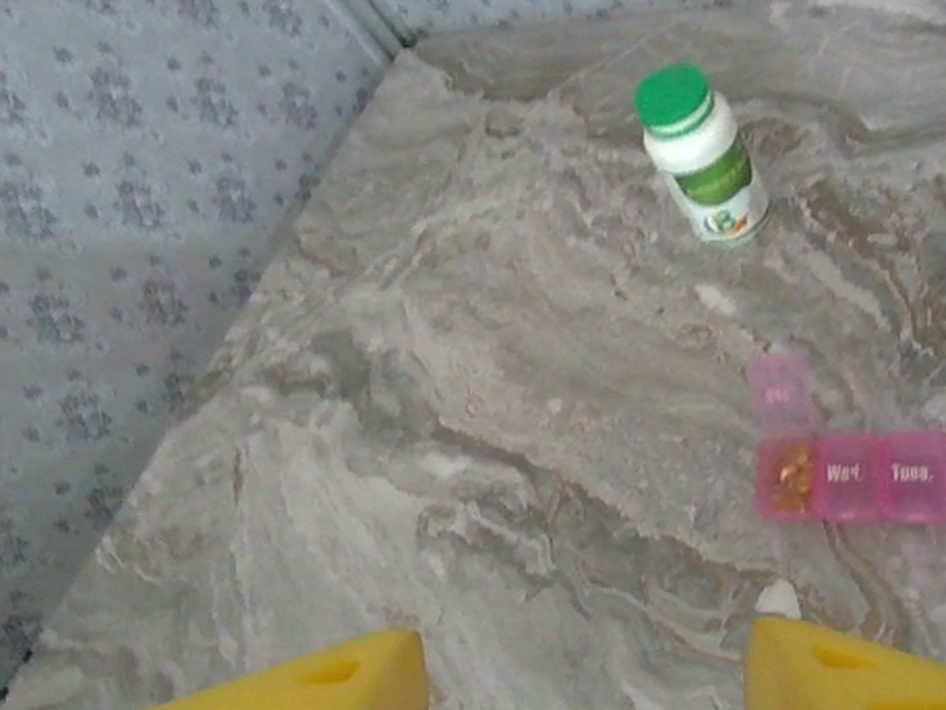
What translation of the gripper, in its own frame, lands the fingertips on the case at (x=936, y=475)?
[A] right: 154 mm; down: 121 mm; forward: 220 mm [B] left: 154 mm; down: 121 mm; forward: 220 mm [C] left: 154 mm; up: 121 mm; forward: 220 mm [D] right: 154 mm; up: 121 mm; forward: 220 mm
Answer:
[A] right: 154 mm; down: 121 mm; forward: 220 mm
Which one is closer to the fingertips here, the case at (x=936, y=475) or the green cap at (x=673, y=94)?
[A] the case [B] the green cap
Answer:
[A] the case
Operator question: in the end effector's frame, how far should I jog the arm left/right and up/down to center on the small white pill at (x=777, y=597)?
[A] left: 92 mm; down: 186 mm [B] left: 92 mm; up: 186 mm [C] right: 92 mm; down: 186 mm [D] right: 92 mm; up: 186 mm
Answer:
[C] right: 92 mm; down: 186 mm
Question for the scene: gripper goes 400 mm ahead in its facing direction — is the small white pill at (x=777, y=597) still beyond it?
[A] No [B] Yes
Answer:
[A] No
